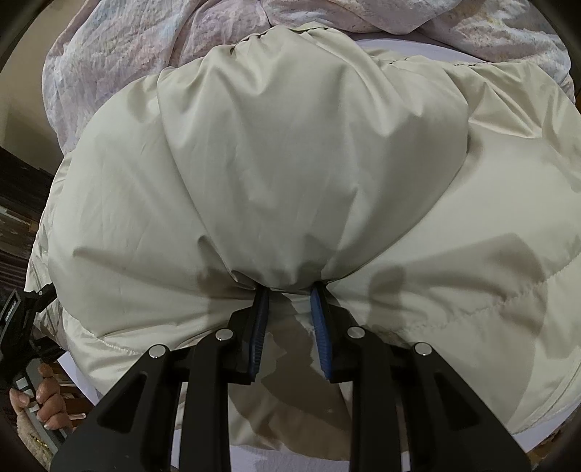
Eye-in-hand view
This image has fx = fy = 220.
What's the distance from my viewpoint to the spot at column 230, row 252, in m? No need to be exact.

I'd say 0.10 m.

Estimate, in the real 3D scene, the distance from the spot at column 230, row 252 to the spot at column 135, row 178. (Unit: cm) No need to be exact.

It's about 6 cm.

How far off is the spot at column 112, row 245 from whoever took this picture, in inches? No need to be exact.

4 in, roughly.

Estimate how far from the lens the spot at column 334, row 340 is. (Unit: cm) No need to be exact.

Maybe 7 cm.

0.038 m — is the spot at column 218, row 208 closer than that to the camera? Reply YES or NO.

NO.

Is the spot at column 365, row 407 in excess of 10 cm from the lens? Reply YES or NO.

NO.

